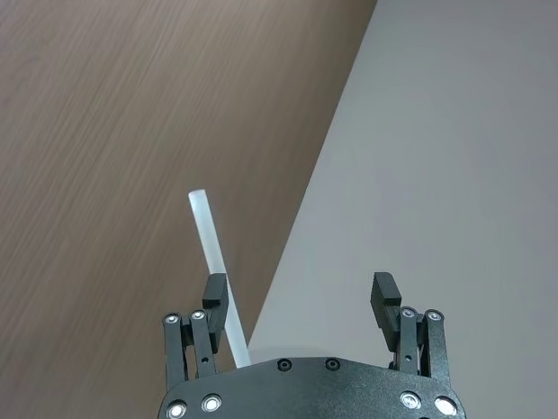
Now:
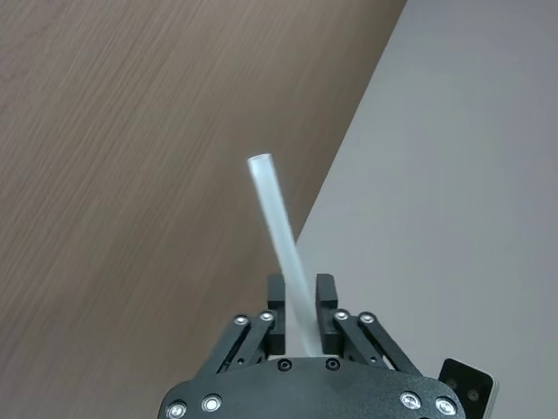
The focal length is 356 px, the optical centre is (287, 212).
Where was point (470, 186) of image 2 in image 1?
[437, 196]
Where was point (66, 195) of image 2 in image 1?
[37, 238]
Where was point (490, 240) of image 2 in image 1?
[459, 246]
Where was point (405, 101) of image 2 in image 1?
[371, 121]
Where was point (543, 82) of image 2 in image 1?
[495, 94]
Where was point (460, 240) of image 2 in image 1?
[431, 248]
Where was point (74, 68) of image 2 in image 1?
[37, 130]
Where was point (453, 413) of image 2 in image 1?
on the gripper
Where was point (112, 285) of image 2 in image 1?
[88, 317]
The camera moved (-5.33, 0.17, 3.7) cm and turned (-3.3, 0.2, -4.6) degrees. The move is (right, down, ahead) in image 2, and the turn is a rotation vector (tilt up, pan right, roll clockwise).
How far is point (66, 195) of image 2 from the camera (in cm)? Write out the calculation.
Same point in image 1: (37, 238)
Lens distortion: small
Without the rotation = (37, 238) rotated by (3.3, -0.2, 4.6) degrees = (35, 197)
Parallax in x = 35 − 66 = -31 px
Pixels from centre = 35 − 287 = -252 px
Depth = (focal length × move right − pixels from centre × move ahead) ÷ parallax = (356 × (-5.33) − (-252) × 3.7) ÷ (-31) = (-1897.48 − (-932.4)) ÷ (-31) = -965.08 ÷ (-31) = 31.1 cm
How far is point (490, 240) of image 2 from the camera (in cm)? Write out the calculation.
Same point in image 1: (459, 246)
Lens distortion: small
Without the rotation = (459, 246) rotated by (3.3, -0.2, 4.6) degrees = (454, 239)
Parallax in x = 454 − 490 = -36 px
Pixels from centre = 454 − 287 = 167 px
Depth = (focal length × move right − pixels from centre × move ahead) ÷ parallax = (356 × (-5.33) − 167 × 3.7) ÷ (-36) = (-1897.48 − 617.9) ÷ (-36) = -2515.38 ÷ (-36) = 69.9 cm
